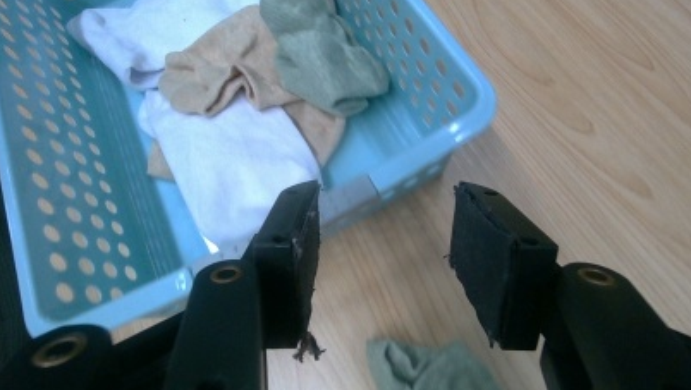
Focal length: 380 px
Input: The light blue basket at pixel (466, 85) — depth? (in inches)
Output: 7 inches, roughly.
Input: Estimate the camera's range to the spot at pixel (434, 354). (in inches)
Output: Somewhere near 7 inches.
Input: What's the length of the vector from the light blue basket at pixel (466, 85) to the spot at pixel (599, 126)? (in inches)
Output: Roughly 5 inches in a straight line.
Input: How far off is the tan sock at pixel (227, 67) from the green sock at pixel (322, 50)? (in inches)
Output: About 3 inches apart.
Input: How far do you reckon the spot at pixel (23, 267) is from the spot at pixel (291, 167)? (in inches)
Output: approx 5 inches
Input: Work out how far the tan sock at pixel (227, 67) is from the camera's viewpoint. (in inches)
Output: Its depth is about 10 inches.
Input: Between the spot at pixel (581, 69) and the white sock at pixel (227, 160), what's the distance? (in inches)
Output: Just about 9 inches.
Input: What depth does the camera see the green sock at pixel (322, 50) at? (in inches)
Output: Its depth is about 8 inches.
